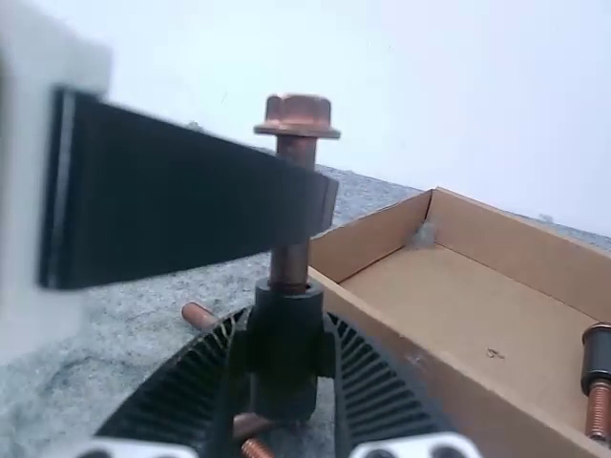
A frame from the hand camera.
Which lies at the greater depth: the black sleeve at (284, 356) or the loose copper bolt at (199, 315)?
the loose copper bolt
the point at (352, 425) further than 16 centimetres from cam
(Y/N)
N
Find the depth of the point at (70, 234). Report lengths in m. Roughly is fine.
0.06 metres
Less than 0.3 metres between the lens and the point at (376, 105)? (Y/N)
N
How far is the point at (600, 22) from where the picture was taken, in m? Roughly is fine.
0.32 metres
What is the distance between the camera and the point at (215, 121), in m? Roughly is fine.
0.53 metres
